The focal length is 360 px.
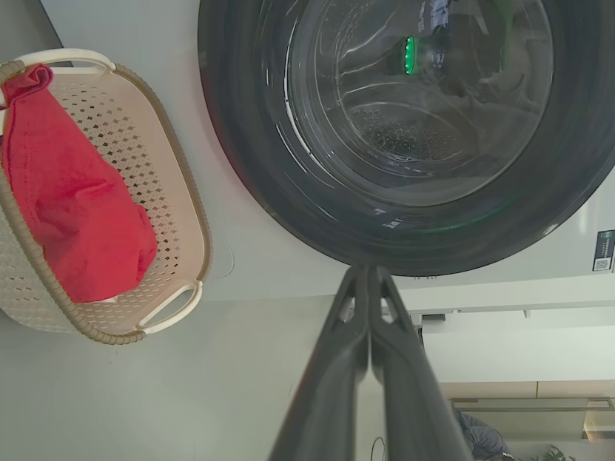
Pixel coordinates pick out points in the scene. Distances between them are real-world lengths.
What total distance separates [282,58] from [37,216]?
12.38 inches

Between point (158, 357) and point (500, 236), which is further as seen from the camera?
point (158, 357)

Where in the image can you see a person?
(488, 448)

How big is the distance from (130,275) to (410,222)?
0.353 meters

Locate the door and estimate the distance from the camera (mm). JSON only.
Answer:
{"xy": [428, 107], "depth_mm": 473}

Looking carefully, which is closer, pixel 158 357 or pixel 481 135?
pixel 481 135

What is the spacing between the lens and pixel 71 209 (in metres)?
0.414

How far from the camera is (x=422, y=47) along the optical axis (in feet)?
1.470

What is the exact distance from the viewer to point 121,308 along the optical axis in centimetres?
46.1

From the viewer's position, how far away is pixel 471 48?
16.70 inches

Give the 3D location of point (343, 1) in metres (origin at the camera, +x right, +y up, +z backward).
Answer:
(0.044, 0.280, -0.438)

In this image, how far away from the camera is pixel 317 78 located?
478 millimetres

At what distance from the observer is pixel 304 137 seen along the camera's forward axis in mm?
486

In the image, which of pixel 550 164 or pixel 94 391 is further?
pixel 94 391

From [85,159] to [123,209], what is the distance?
6.7 cm

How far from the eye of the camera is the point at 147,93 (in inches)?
19.23

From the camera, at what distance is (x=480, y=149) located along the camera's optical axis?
1.461 feet

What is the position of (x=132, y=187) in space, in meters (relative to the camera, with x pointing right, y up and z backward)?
(-0.240, 0.060, -0.540)

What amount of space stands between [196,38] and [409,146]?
30.2 centimetres
